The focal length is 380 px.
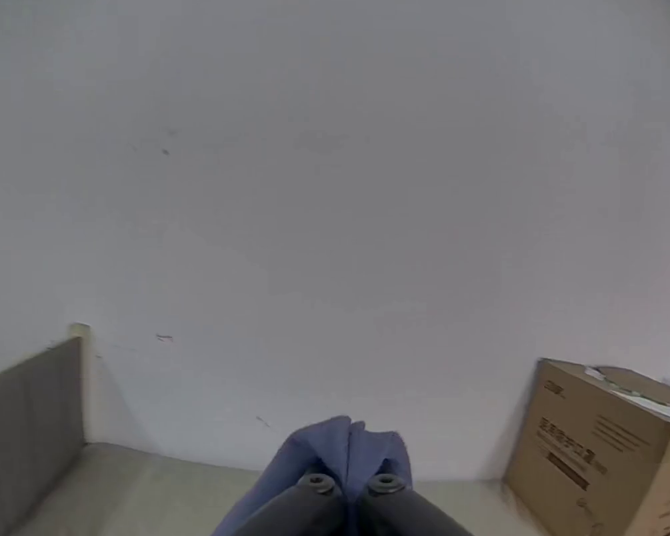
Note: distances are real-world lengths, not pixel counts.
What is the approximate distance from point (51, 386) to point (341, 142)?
3.470 feet

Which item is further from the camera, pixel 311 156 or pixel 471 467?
pixel 471 467

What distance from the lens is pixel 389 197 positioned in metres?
1.10

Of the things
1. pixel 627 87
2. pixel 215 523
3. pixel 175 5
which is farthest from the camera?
pixel 627 87

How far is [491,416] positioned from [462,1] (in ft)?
4.81

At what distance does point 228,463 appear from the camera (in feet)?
3.60

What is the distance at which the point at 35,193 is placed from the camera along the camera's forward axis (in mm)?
986

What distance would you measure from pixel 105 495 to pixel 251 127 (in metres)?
1.11

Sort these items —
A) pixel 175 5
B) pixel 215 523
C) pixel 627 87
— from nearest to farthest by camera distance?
pixel 215 523, pixel 175 5, pixel 627 87

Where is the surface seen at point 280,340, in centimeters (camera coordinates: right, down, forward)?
(-16.3, 21.3, 110.1)

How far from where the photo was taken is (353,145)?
1079mm

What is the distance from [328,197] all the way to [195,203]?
388mm

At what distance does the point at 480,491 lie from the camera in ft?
3.67

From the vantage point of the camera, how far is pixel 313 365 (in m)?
1.12

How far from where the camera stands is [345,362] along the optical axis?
3.691ft

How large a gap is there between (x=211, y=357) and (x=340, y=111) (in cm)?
82.7

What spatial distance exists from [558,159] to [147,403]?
1590 mm

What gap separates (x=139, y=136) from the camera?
1.02 meters

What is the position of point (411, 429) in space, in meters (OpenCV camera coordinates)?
(0.251, 0.537, 1.164)

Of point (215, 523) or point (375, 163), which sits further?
point (375, 163)

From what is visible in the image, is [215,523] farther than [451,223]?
No

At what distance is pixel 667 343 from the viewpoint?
1.24 meters

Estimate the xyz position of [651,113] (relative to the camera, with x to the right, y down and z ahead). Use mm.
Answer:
(1296, -678, 1125)
